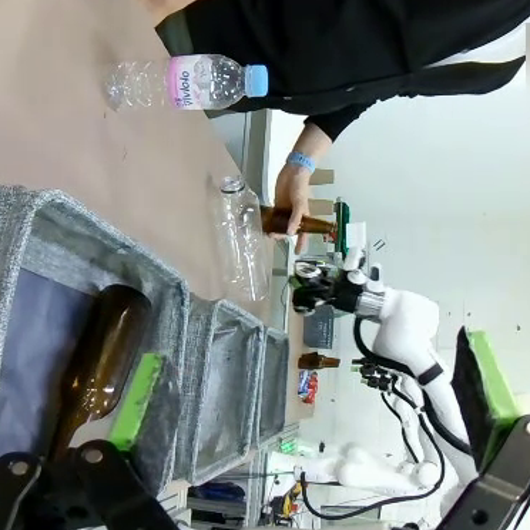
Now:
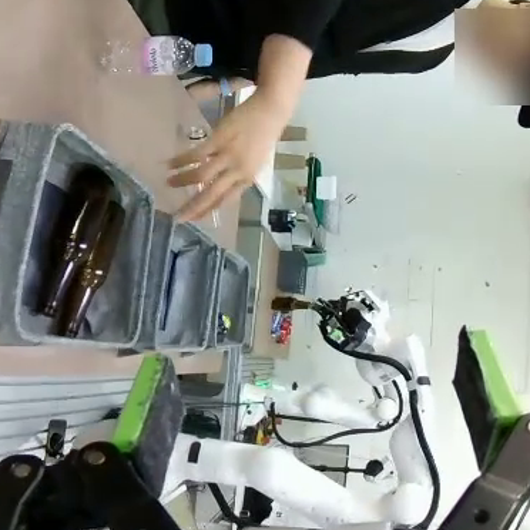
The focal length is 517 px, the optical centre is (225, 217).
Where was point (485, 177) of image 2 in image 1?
[513, 214]
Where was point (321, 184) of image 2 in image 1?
[350, 232]
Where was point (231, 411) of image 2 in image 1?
[258, 482]
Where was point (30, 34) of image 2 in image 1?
[3, 47]
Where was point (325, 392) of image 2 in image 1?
[356, 455]
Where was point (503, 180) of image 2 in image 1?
out of view
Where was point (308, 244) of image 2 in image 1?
hidden
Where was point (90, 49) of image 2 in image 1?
[95, 73]
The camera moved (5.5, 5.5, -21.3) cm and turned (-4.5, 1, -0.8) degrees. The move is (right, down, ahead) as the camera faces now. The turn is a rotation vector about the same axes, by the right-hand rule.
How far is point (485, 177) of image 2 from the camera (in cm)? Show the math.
In image 1: (513, 214)
Lens distortion: too large to triangulate
Depth by eye ≈ 359.4 cm
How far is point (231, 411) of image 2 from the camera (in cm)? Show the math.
In image 1: (258, 482)
Lens distortion: too large to triangulate
Depth by eye ≈ 217.7 cm
